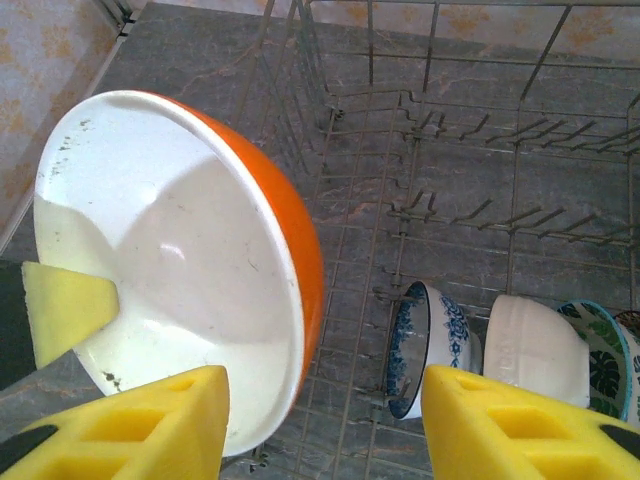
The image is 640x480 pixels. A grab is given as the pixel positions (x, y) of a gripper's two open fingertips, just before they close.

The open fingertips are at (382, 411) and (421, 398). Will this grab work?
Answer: Yes

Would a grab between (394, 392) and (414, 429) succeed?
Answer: Yes

